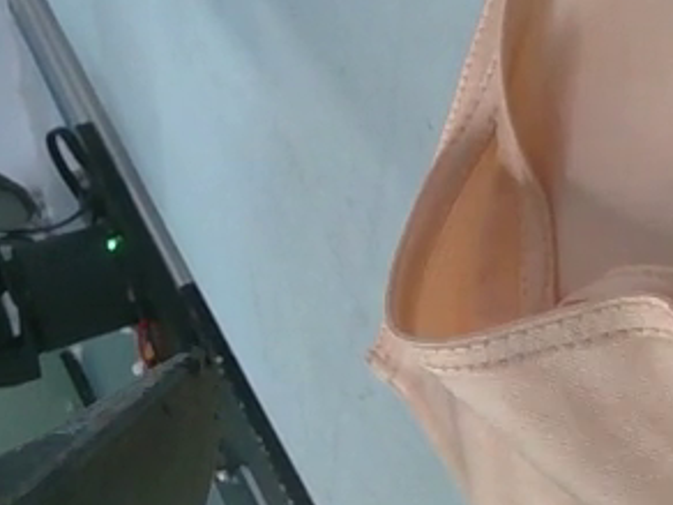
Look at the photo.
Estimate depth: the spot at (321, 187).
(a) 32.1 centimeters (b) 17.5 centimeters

(a)

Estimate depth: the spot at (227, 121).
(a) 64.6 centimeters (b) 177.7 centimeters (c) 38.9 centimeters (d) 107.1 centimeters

(c)

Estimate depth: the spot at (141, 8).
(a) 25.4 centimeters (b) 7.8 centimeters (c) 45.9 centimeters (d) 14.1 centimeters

(c)

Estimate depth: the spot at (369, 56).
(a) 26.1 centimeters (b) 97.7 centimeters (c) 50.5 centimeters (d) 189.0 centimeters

(a)

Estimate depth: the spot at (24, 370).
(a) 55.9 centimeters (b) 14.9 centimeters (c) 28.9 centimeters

(a)

